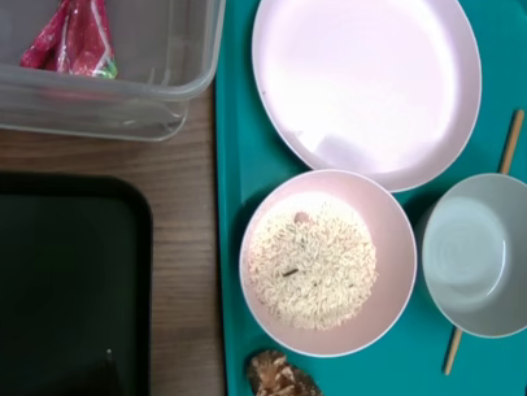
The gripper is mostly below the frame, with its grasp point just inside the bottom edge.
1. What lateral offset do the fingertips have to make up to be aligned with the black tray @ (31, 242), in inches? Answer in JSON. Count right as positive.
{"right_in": -6.9}
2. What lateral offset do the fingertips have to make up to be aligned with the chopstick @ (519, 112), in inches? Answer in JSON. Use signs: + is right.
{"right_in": 6.9}
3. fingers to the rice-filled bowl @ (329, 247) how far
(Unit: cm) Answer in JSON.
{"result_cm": 20.5}
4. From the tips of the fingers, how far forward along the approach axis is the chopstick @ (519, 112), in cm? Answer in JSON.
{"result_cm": 31.6}
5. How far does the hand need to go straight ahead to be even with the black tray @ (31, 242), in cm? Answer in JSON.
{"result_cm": 15.1}
